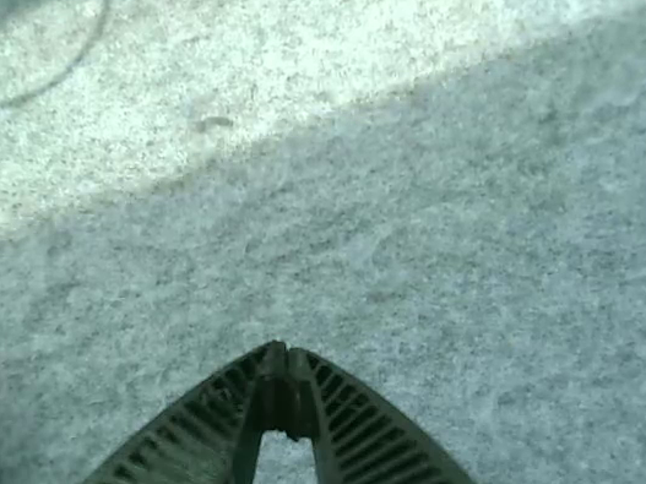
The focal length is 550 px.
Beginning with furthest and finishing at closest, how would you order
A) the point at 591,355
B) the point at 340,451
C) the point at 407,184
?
1. the point at 407,184
2. the point at 591,355
3. the point at 340,451

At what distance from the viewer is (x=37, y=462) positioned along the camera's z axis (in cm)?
16.3

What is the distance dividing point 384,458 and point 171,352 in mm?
96

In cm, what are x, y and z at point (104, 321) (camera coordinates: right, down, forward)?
(-6.8, 2.5, 17.2)

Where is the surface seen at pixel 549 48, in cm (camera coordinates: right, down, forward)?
(7.4, -6.3, 18.1)

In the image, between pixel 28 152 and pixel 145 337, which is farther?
pixel 28 152

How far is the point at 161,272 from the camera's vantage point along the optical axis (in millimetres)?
175

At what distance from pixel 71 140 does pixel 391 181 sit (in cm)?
11.1

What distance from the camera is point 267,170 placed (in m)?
0.18

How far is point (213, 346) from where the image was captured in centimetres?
16.6

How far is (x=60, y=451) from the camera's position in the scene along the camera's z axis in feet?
0.53

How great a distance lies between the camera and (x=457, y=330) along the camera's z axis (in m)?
0.16

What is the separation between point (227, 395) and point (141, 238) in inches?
3.50

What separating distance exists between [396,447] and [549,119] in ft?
0.41

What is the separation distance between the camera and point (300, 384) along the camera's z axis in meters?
0.11

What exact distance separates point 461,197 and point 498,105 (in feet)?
0.11

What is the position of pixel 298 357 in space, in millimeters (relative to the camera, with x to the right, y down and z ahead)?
(-5, 26, 122)

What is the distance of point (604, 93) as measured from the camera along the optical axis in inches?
6.87

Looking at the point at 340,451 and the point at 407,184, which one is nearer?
the point at 340,451

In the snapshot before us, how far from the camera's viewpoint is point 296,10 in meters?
0.20

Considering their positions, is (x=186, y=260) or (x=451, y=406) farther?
(x=186, y=260)

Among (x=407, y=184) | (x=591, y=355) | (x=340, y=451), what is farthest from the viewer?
(x=407, y=184)

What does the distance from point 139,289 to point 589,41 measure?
0.16m
